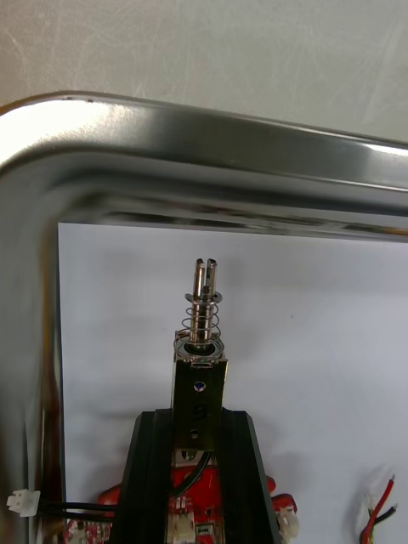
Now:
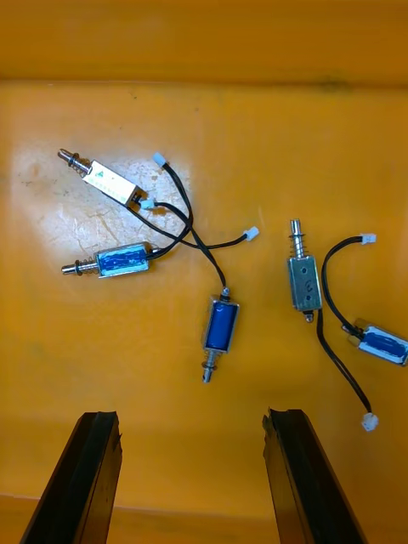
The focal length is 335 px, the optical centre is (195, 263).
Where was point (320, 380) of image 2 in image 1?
out of view
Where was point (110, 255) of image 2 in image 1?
out of view
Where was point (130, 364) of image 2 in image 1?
out of view
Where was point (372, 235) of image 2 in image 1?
out of view
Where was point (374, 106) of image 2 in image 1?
out of view
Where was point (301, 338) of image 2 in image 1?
out of view
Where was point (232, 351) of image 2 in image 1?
out of view
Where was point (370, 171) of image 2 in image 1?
out of view
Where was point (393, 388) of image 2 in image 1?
out of view
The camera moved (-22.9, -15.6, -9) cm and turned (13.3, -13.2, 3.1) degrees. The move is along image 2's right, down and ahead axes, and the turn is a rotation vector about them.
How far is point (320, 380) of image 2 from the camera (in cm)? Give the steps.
Same point in image 1: out of view, so can't triangulate
Estimated depth ≈ 20.2 cm
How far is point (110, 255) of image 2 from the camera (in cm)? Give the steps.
Same point in image 1: out of view, so can't triangulate
Estimated depth ≈ 19.1 cm
